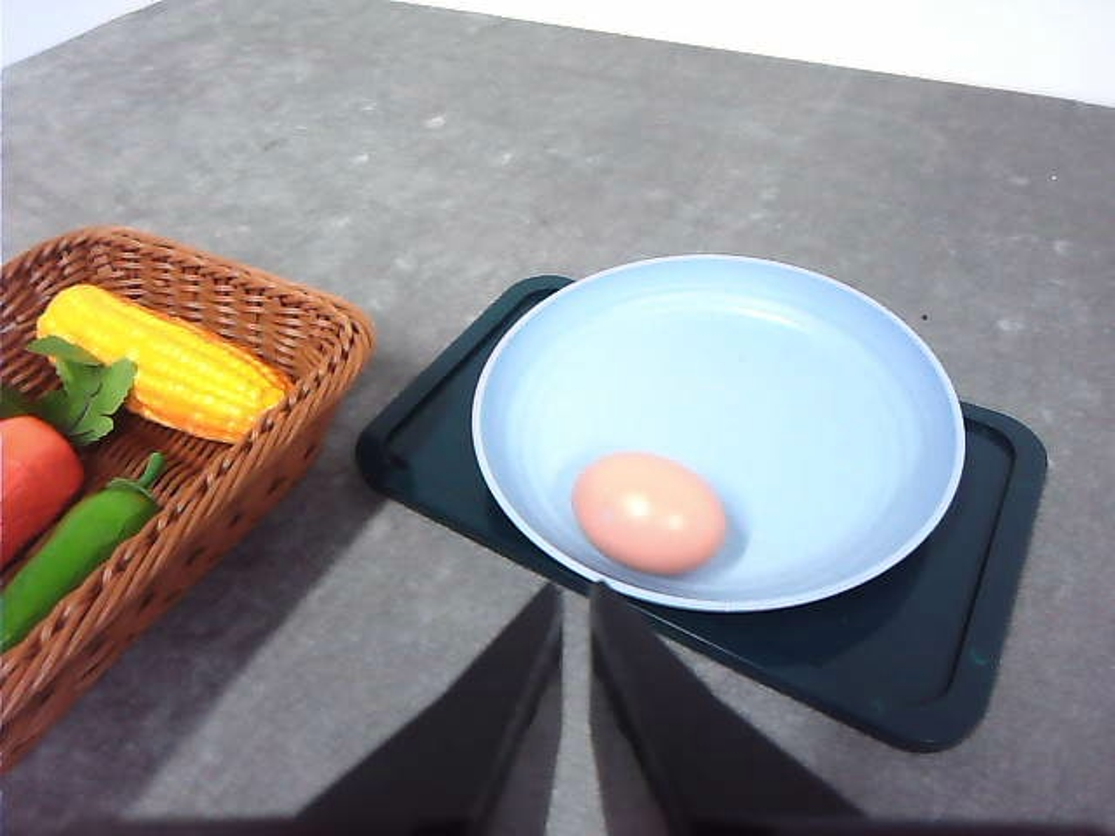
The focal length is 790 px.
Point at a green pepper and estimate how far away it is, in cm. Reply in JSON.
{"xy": [107, 518], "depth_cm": 28.1}
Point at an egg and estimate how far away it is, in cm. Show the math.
Location: (645, 509)
Edges: (573, 487), (724, 537)
Apparent size = √((724 - 573)² + (537 - 487)²) = 159 px
Physical size ≈ 5.7 cm
Distance from the camera = focal length · physical size / apparent size = 790 · 5.7 / 159 = 28.3 cm
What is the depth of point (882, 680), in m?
0.268
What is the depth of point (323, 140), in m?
0.569
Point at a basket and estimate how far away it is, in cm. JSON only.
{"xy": [215, 488], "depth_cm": 26.4}
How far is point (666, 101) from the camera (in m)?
0.591
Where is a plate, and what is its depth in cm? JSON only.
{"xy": [756, 373], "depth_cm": 36.8}
